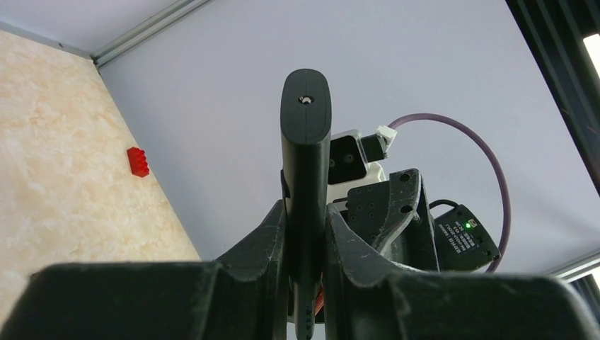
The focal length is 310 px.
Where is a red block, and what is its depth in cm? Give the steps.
Pixel: (136, 154)
Endpoints: (134, 147), (141, 176)
Apparent size = √((141 - 134)² + (176 - 147)²) = 30 px
Physical size ≈ 6.8 cm
Depth = focal length × physical size / apparent size = 310 × 6.8 / 30 = 70.3 cm
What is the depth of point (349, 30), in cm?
74.6
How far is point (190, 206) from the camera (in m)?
0.821
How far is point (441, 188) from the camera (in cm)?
76.7
